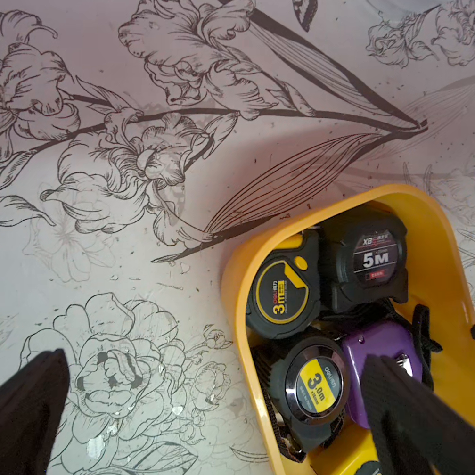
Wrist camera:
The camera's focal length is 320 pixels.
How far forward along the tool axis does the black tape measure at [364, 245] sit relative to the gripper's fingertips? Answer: ~115 millimeters
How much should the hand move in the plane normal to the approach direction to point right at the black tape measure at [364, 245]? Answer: Right: 99 millimeters; down: 40 millimeters
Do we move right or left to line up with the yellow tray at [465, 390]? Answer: Right
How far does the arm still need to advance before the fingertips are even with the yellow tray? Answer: ~92 millimeters
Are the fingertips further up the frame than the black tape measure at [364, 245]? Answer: No
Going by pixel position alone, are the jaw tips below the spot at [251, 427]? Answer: No
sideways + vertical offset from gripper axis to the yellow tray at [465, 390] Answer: Right: 192 millimeters; down: 153 millimeters
